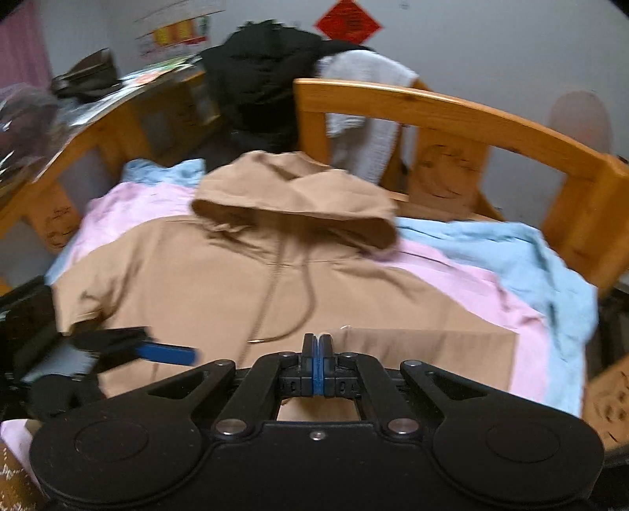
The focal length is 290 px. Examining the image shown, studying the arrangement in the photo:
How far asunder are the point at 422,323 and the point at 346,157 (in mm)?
695

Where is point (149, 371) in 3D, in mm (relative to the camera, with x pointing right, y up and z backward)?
(-241, -143, -351)

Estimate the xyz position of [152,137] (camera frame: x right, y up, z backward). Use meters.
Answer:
(-0.485, 0.389, -0.690)

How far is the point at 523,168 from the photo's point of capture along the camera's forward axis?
61.13 inches

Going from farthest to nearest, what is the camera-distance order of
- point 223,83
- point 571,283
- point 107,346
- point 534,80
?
point 534,80 → point 223,83 → point 571,283 → point 107,346

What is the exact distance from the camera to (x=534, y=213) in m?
1.737

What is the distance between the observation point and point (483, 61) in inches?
49.06

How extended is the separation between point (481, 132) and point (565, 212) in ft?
0.703

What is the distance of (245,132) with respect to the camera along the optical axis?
785 millimetres

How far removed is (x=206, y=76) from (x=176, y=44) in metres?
1.826

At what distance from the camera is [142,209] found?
53.7 cm

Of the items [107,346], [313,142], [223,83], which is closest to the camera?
[107,346]

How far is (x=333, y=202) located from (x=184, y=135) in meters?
0.716

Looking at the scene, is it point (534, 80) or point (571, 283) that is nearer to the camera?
point (571, 283)

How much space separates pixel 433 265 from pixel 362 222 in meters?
0.133

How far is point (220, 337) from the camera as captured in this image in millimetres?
392

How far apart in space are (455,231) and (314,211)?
0.249 meters

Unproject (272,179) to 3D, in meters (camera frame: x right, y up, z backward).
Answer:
(-0.070, 0.137, -0.421)

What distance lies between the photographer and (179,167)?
569mm

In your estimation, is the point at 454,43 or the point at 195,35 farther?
the point at 195,35

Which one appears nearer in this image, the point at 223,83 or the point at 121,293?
the point at 121,293

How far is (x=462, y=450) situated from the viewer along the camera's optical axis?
1.79 inches

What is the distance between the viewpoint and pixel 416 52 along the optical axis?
4.527 ft
